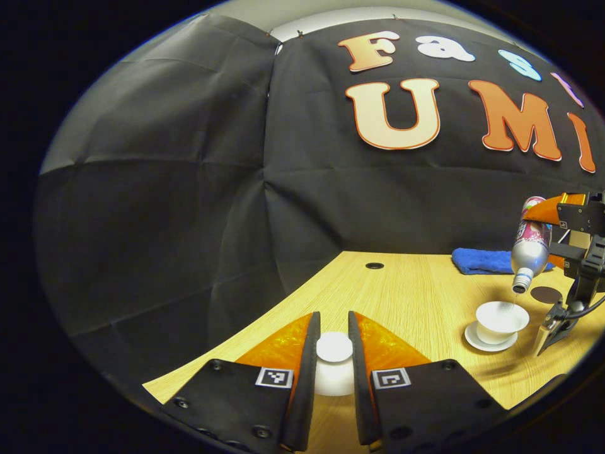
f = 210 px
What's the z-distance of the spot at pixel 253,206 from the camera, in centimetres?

Around 65.4 cm.

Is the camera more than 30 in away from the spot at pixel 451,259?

no

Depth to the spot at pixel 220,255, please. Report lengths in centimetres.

Somewhere near 53.3 cm.

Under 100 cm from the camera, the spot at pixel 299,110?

yes

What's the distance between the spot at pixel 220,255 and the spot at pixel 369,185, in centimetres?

It comes to 52.2 cm.

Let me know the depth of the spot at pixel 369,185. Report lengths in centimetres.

I'd estimate 62.3 cm.

